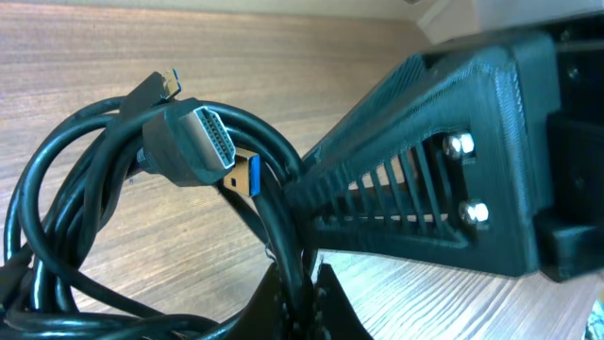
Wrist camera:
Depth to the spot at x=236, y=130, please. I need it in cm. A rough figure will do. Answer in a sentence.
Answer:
The distance from the camera to the spot at x=236, y=130 is 10 centimeters.
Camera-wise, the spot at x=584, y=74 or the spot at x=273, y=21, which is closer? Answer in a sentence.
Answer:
In this photo, of the spot at x=584, y=74 and the spot at x=273, y=21, the one closer to the camera is the spot at x=584, y=74.
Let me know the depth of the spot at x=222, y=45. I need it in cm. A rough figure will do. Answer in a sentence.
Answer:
The spot at x=222, y=45 sits 49 centimeters from the camera.
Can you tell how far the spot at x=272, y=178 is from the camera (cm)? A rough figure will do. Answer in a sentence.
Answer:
The distance from the camera to the spot at x=272, y=178 is 9 centimeters.
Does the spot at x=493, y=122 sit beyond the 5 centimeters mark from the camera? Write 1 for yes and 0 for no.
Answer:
1
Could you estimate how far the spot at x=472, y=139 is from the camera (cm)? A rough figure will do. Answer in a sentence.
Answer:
The spot at x=472, y=139 has a depth from the camera of 8 centimeters.
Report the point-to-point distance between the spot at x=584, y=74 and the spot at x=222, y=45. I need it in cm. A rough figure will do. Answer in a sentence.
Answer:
distance from the spot at x=584, y=74 to the spot at x=222, y=45 is roughly 50 centimeters
